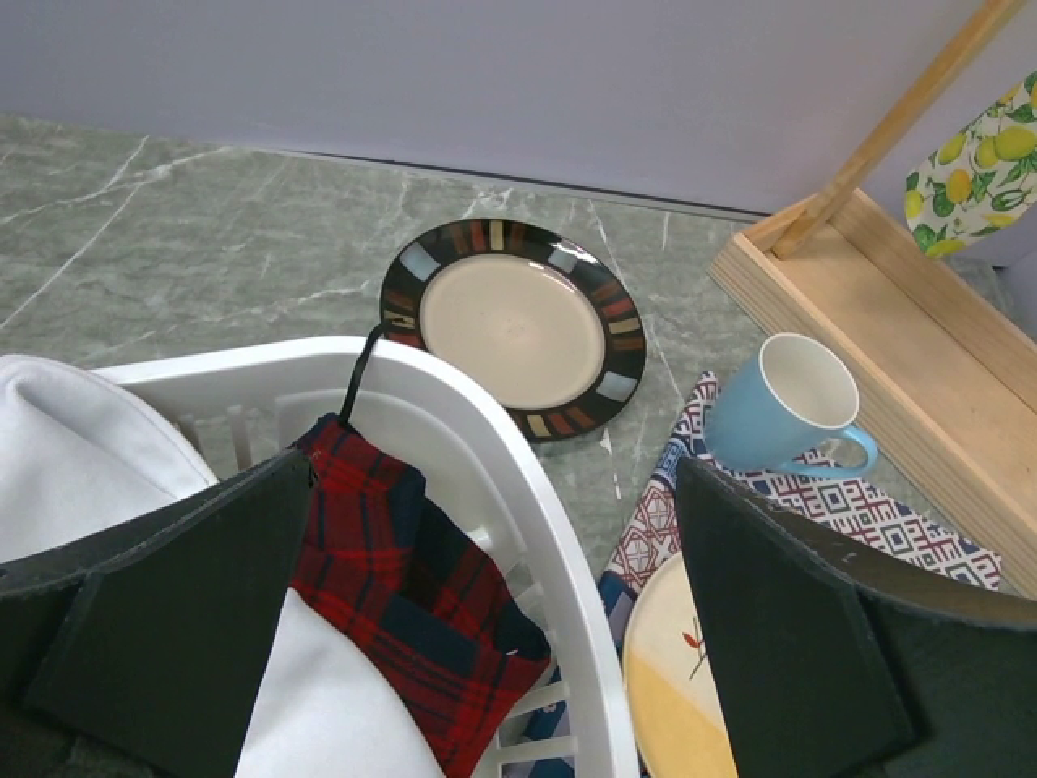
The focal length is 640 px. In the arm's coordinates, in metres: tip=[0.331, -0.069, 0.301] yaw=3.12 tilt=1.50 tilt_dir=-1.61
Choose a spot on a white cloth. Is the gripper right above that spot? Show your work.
White cloth: at (91, 461)
Going straight down, the gripper lands at: (412, 618)
Error right in the image: about -0.124 m
Error up in the image: about 0.035 m
Image right, in the arm's axes = (cos(yaw), sin(yaw)) = (cos(3.12), sin(3.12)) = (-1.000, 0.022)
Image up, in the arm's axes = (-sin(yaw), cos(yaw)) = (-0.022, -1.000)
Move = error right * image right + error up * image up = -0.124 * (-1.000, 0.022) + 0.035 * (-0.022, -1.000) = (0.123, -0.038) m
Goal = tip + move = (0.331, -0.069) + (0.123, -0.038) = (0.454, -0.107) m
Distance to move = sqrt(0.123^2 + (-0.038)^2) = 0.129 m
Lined up (within 0.02 m)? 0.129 >= 0.02, so no
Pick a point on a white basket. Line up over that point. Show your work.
White basket: at (423, 412)
Going straight down, the gripper lands at: (412, 618)
Error right in the image: about -0.004 m
Error up in the image: about 0.107 m
Image right, in the arm's axes = (cos(yaw), sin(yaw)) = (cos(3.12), sin(3.12)) = (-1.000, 0.022)
Image up, in the arm's axes = (-sin(yaw), cos(yaw)) = (-0.022, -1.000)
Move = error right * image right + error up * image up = -0.004 * (-1.000, 0.022) + 0.107 * (-0.022, -1.000) = (0.002, -0.107) m
Goal = tip + move = (0.331, -0.069) + (0.002, -0.107) = (0.333, -0.176) m
Distance to move = sqrt(0.002^2 + (-0.107)^2) = 0.107 m
Lined up already (within 0.02 m)? 0.107 >= 0.02, so no
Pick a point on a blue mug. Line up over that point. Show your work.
Blue mug: at (757, 406)
Going straight down, the gripper lands at: (412, 618)
Error right in the image: about 0.240 m
Error up in the image: about 0.190 m
Image right, in the arm's axes = (cos(yaw), sin(yaw)) = (cos(3.12), sin(3.12)) = (-1.000, 0.022)
Image up, in the arm's axes = (-sin(yaw), cos(yaw)) = (-0.022, -1.000)
Move = error right * image right + error up * image up = 0.240 * (-1.000, 0.022) + 0.190 * (-0.022, -1.000) = (-0.244, -0.185) m
Goal = tip + move = (0.331, -0.069) + (-0.244, -0.185) = (0.087, -0.254) m
Distance to move = sqrt((-0.244)^2 + (-0.185)^2) = 0.306 m
Lined up already (within 0.02 m)? 0.306 >= 0.02, so no
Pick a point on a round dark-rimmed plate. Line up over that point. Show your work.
Round dark-rimmed plate: at (498, 295)
Going straight down, the gripper lands at: (412, 618)
Error right in the image: about 0.058 m
Error up in the image: about 0.314 m
Image right, in the arm's axes = (cos(yaw), sin(yaw)) = (cos(3.12), sin(3.12)) = (-1.000, 0.022)
Image up, in the arm's axes = (-sin(yaw), cos(yaw)) = (-0.022, -1.000)
Move = error right * image right + error up * image up = 0.058 * (-1.000, 0.022) + 0.314 * (-0.022, -1.000) = (-0.065, -0.313) m
Goal = tip + move = (0.331, -0.069) + (-0.065, -0.313) = (0.266, -0.382) m
Distance to move = sqrt((-0.065)^2 + (-0.313)^2) = 0.320 m
Lined up already (within 0.02 m)? 0.320 >= 0.02, so no
